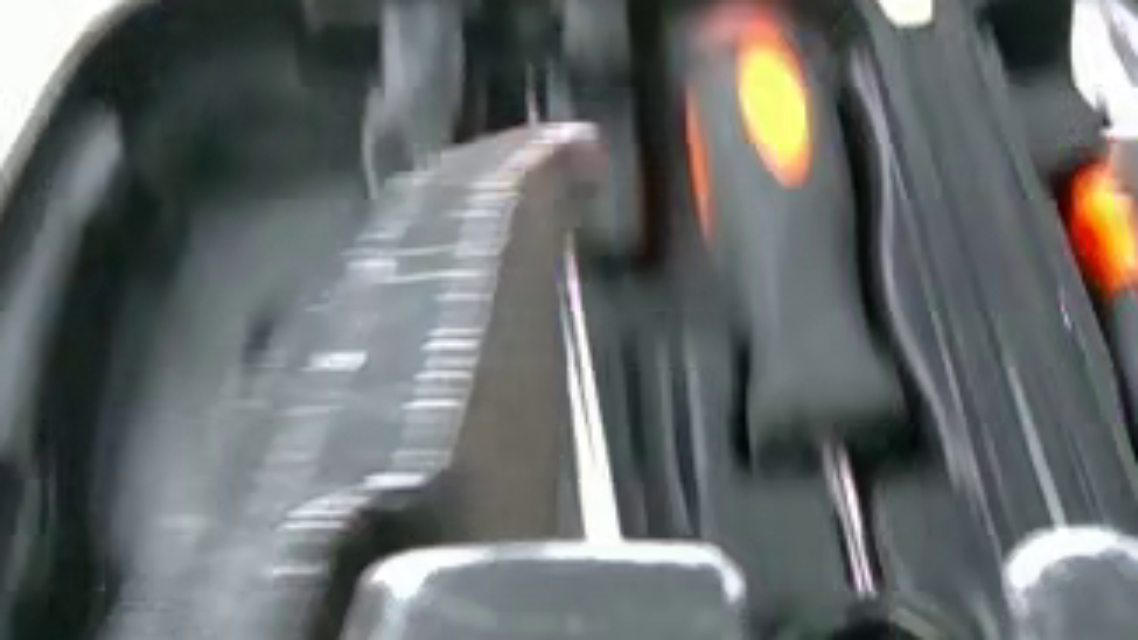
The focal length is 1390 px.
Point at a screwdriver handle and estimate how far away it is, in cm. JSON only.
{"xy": [772, 197], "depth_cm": 21.7}
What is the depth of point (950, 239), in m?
0.209
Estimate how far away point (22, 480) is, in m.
0.176
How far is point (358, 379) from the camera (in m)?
0.066
